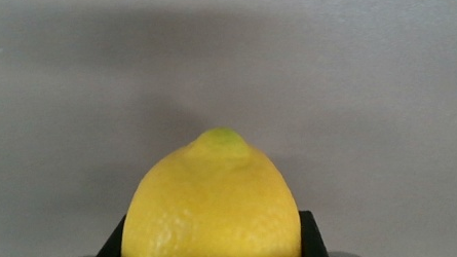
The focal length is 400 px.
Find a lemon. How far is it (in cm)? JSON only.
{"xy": [211, 252], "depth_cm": 11.3}
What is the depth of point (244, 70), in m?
0.205
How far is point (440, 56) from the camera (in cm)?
19.9
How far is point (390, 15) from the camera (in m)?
0.196
